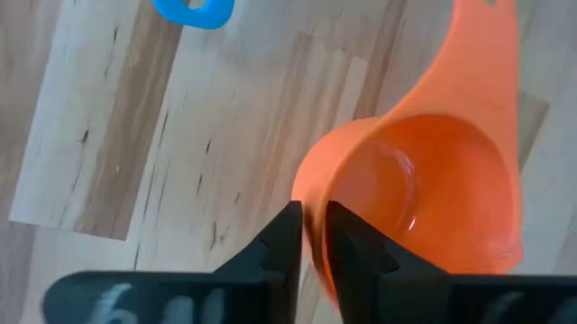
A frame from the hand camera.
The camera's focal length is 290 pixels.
Depth-wise, along the approach, the light blue cup seen at column 207, row 17 lies in front of the fingers by 0.024 metres.
Depth aside, aligning with the orange cup seen at column 416, row 166 needs a move of 0.052 metres right and 0.005 metres up.
Moving straight along its axis, the tool tip reaches the level of the orange cup seen at column 416, row 166 after 0.039 metres.
The lateral move that lines the hand up with the light blue cup seen at column 207, row 17 is 0.041 metres left.
To face the light blue cup seen at column 207, row 17 head-on, the arm should shift in its camera frame up.
